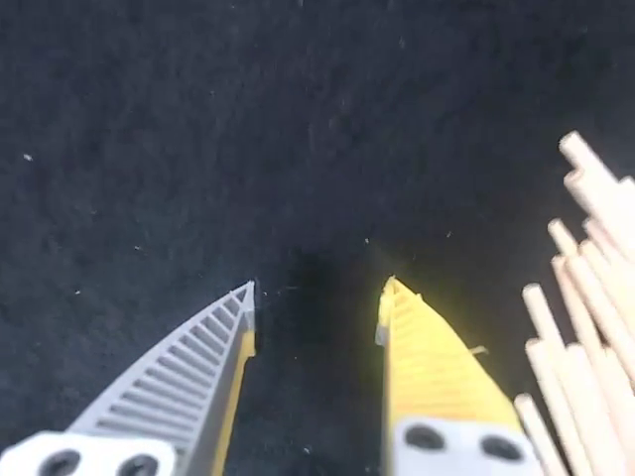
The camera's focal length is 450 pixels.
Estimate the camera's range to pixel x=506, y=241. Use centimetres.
15 centimetres, roughly.

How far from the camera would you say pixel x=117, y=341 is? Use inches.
Pixel x=117, y=341 sits about 6 inches away.

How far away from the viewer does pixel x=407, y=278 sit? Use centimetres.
Close to 15 centimetres.

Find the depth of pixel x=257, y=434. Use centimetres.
I'd say 15 centimetres.

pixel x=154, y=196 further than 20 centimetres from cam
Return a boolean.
false

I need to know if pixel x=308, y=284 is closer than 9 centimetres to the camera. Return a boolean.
false

